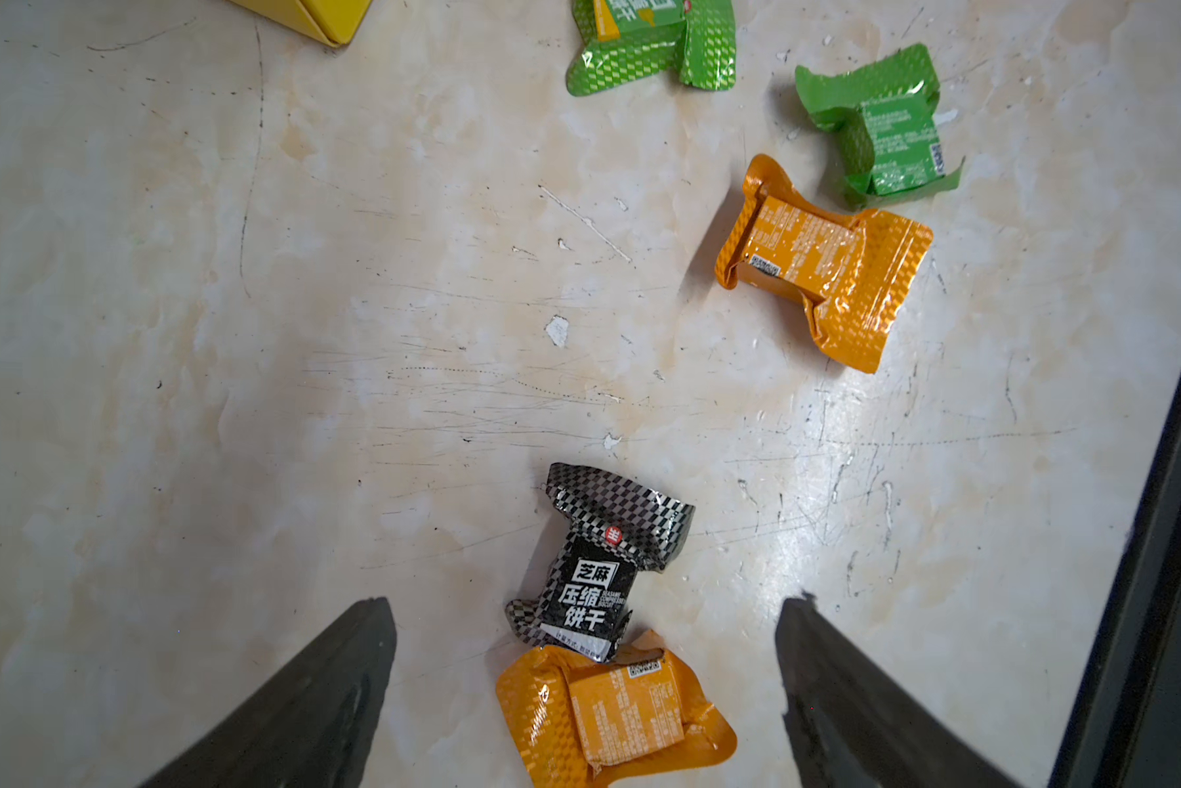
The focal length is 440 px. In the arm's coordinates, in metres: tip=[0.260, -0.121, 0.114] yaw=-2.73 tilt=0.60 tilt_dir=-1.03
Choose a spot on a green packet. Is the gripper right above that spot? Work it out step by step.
Green packet: pixel (872, 105)
Spot straight below the gripper: (592, 535)
Gap right in the image ≈ 0.125 m
Gap up in the image ≈ 0.174 m
Image right, in the arm's axes = (cos(yaw), sin(yaw)) = (cos(-2.73), sin(-2.73)) = (-0.916, -0.400)
Image up, in the arm's axes = (-sin(yaw), cos(yaw)) = (0.400, -0.916)
Move = gap right · image right + gap up · image up = 0.125 · (-0.916, -0.400) + 0.174 · (0.400, -0.916) = (-0.045, -0.209) m
New position = tip + move = (0.260, -0.121) + (-0.045, -0.209) = (0.215, -0.330) m
Length of the move = √((-0.045)² + (-0.209)²) = 0.214 m
Lined up (within 0.02 m)? 0.214 ≥ 0.02, so no
